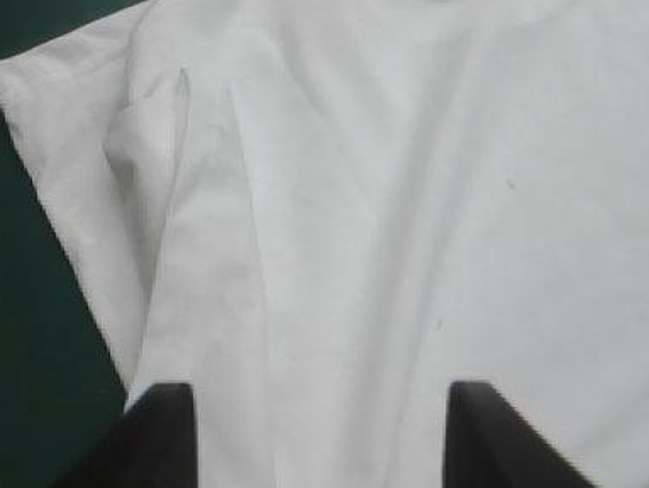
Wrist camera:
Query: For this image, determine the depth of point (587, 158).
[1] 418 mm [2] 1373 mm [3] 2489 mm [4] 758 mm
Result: 1
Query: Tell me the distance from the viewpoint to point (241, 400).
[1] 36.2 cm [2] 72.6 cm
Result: 1
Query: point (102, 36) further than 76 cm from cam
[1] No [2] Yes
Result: 1
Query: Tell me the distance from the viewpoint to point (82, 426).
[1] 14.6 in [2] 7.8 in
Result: 1
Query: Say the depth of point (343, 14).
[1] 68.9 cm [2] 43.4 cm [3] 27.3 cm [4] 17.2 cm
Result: 2
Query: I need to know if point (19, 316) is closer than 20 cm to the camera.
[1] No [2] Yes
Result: 1
